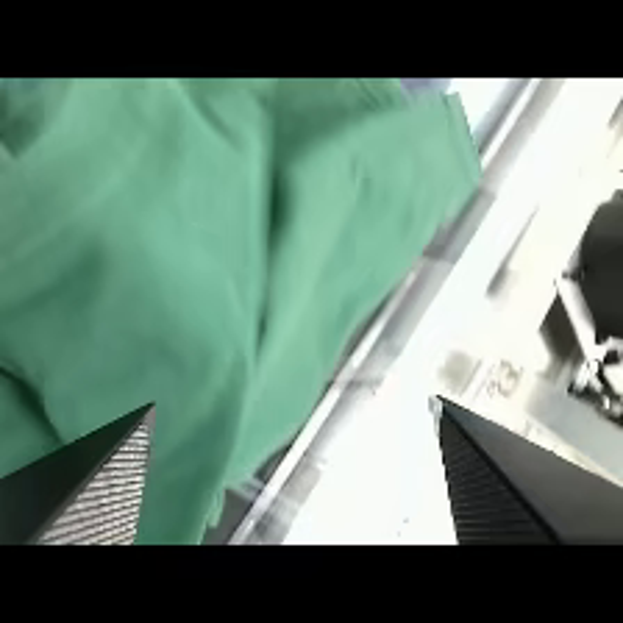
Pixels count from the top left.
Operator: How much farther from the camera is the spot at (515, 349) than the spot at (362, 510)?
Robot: 0.444 metres
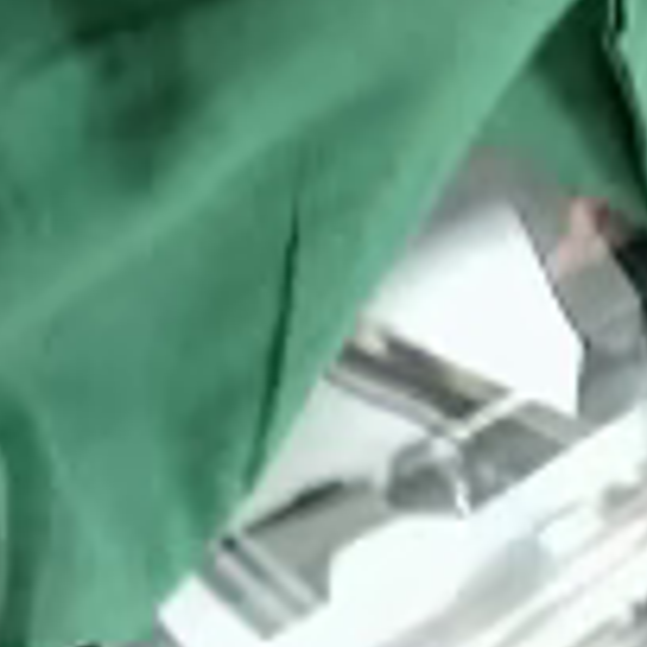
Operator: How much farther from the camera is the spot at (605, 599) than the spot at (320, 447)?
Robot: 0.216 metres
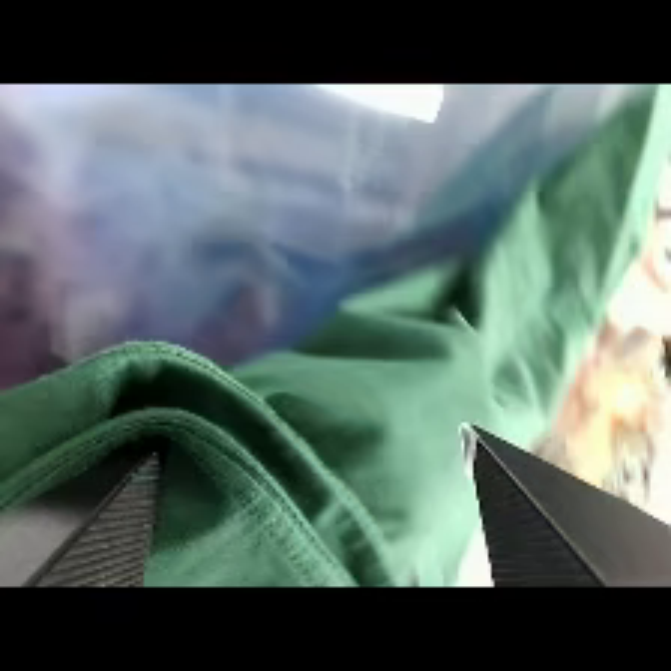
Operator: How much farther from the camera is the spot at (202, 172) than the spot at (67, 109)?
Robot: 0.037 metres
